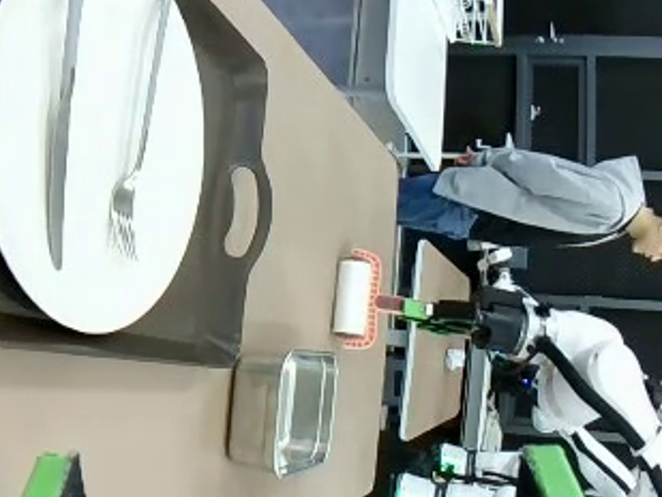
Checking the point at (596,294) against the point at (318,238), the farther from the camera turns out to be the point at (596,294).
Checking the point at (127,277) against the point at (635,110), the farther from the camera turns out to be the point at (635,110).
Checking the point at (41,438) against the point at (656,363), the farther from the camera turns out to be the point at (656,363).
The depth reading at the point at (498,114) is 4.6 metres.
